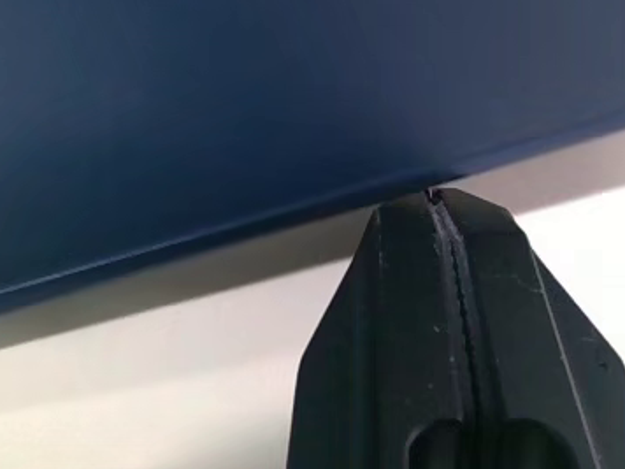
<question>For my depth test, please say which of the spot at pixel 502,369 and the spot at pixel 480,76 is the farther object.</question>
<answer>the spot at pixel 480,76</answer>
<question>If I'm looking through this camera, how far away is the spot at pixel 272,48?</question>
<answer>78mm</answer>
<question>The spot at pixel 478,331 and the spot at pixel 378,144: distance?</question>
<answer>30mm</answer>
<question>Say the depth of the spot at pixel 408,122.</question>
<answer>85mm</answer>
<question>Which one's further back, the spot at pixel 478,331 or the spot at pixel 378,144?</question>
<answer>the spot at pixel 378,144</answer>
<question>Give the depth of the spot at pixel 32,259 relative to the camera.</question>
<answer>84mm</answer>
